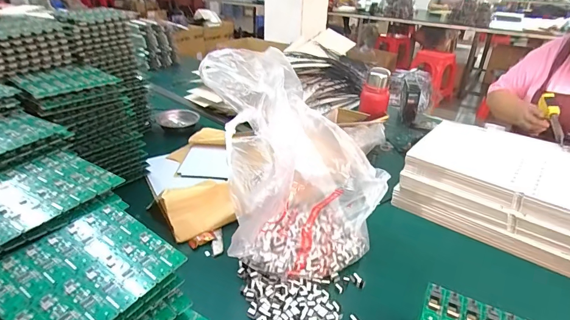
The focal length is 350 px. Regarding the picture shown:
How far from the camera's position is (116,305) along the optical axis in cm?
33.3

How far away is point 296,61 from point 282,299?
2.773 ft

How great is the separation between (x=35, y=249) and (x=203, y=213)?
0.309m

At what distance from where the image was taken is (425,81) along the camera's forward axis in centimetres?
226.0

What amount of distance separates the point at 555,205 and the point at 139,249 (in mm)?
635

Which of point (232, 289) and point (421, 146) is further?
point (421, 146)

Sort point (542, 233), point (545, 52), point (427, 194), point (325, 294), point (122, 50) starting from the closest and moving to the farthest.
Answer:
point (325, 294) → point (542, 233) → point (427, 194) → point (122, 50) → point (545, 52)

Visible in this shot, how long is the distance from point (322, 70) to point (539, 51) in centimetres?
70.9

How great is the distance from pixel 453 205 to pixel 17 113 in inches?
31.29

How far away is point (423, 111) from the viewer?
2119mm

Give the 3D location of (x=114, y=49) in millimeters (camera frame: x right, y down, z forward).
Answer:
(-422, -274, 862)

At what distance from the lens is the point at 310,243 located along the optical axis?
57.1 cm

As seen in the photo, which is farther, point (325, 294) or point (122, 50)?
point (122, 50)

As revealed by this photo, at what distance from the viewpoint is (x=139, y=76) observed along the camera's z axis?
3.058 ft

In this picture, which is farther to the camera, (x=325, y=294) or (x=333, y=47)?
(x=333, y=47)

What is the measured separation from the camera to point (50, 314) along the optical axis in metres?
0.315

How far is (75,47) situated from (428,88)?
206.1 cm

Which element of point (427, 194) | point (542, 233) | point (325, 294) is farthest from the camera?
point (427, 194)

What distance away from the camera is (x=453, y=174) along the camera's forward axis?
26.09 inches

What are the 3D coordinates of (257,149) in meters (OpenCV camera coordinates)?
(-0.037, -0.015, 0.475)

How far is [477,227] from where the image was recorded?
25.97 inches

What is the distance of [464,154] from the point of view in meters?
0.698

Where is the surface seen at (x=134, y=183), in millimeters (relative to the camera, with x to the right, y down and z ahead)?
(-338, 53, 779)
